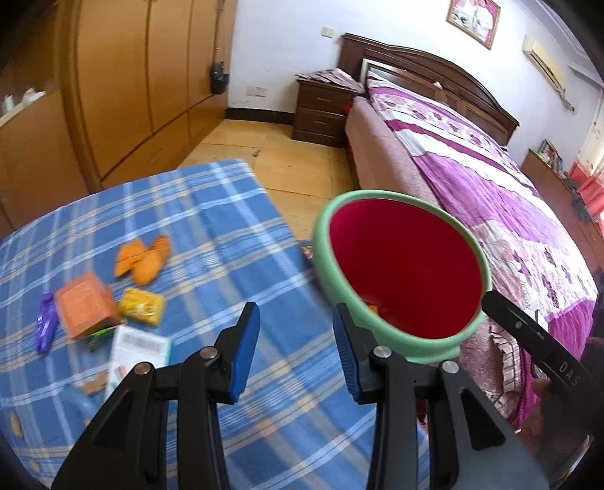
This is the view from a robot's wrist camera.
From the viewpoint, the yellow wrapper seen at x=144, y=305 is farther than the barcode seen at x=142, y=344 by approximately 3.4 centimeters.
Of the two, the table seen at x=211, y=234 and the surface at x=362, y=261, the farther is the surface at x=362, y=261.
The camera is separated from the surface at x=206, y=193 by 30.5 centimeters.
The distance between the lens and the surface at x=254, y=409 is 15.0 centimeters.
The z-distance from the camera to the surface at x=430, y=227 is 33.0 centimeters.
